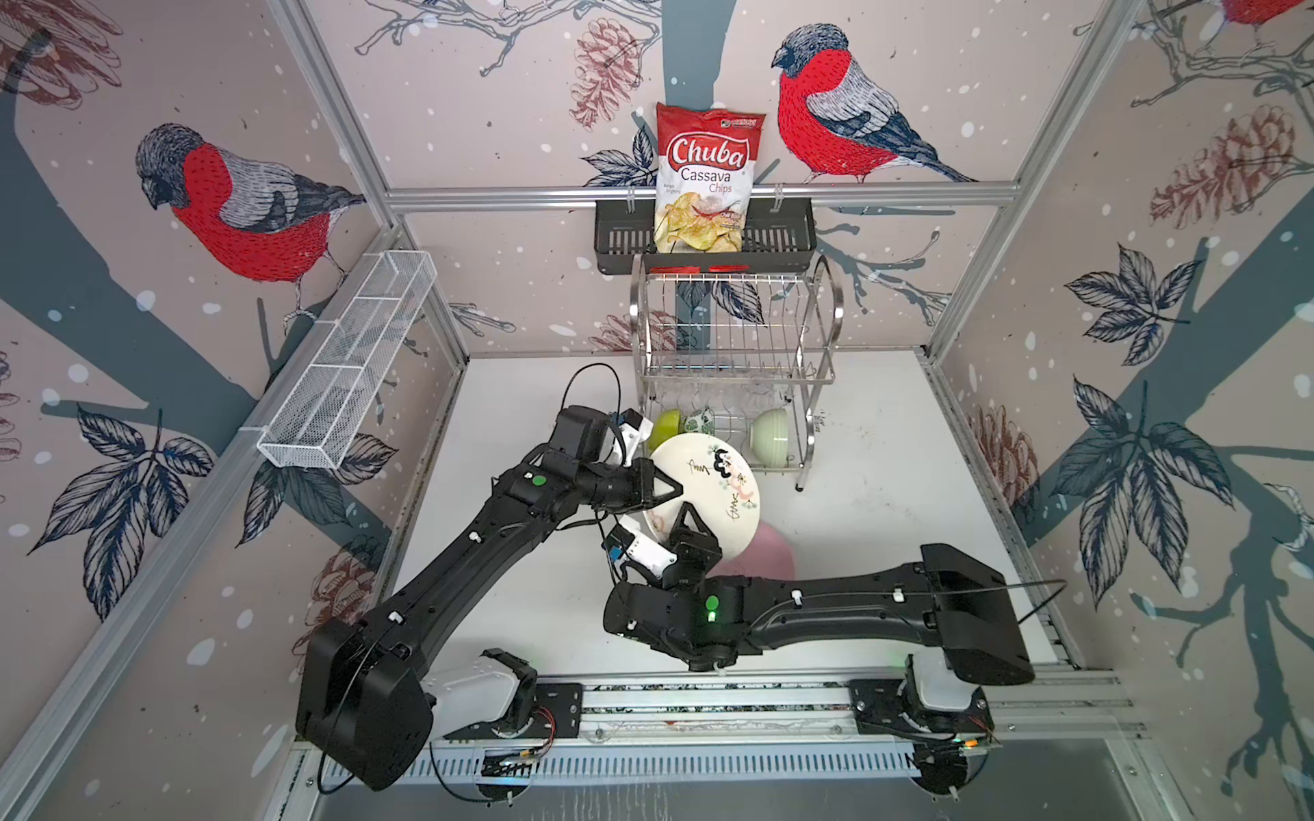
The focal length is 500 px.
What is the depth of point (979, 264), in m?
1.066
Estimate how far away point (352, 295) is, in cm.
82.8
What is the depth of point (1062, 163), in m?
0.880
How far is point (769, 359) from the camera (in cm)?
105.2
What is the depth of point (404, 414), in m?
1.044
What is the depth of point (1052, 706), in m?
0.759
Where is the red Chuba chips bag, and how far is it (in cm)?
(708, 160), 84.4 cm
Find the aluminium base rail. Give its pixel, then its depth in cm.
(1023, 704), 75.9 cm
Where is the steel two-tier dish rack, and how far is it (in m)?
(746, 358), 1.055 m
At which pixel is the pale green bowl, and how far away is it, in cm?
(770, 434), 90.5 cm
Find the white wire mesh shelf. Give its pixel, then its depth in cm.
(326, 394), 74.8 cm
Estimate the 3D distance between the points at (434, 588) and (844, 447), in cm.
85.0
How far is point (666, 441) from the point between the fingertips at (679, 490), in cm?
7.8
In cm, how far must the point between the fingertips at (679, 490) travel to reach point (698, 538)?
10.8
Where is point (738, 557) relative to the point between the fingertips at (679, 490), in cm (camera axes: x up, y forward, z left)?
-9.3, -2.4, -8.6
